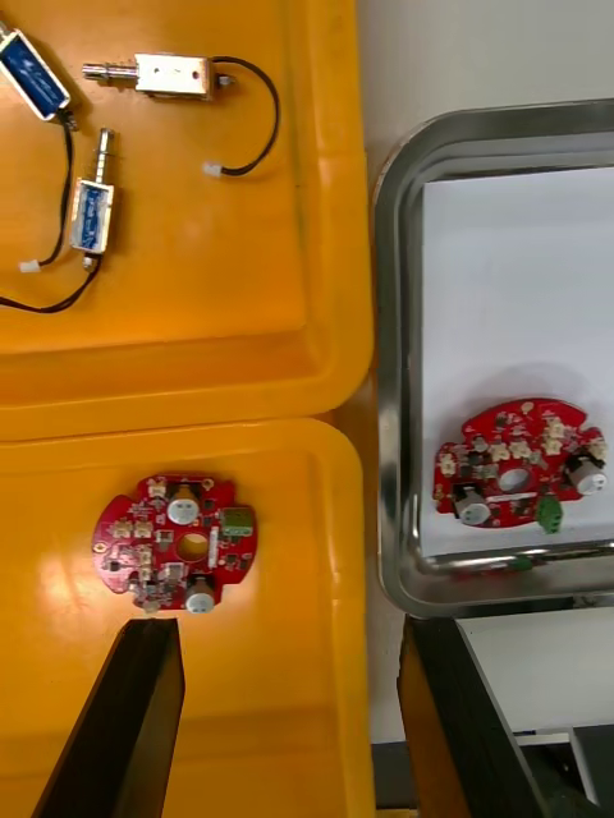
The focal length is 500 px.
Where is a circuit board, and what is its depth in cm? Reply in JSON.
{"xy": [172, 541], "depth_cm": 28.3}
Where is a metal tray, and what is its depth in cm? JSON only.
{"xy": [569, 134], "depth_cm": 19.9}
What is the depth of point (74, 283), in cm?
24.2
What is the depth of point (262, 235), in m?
0.237
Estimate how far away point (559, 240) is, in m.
0.242
